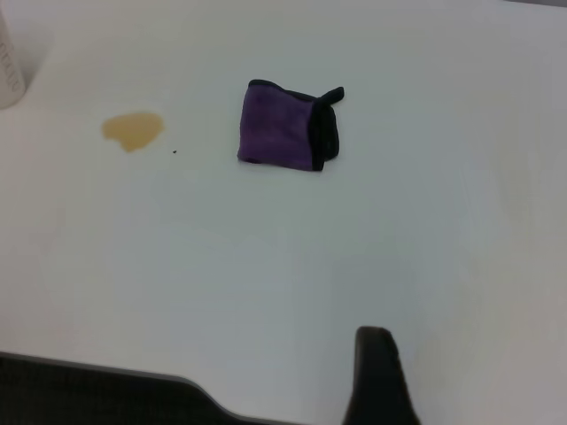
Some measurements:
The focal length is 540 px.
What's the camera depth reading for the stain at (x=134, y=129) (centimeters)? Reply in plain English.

The z-distance from the camera to the stain at (x=134, y=129) is 61.5 centimetres.

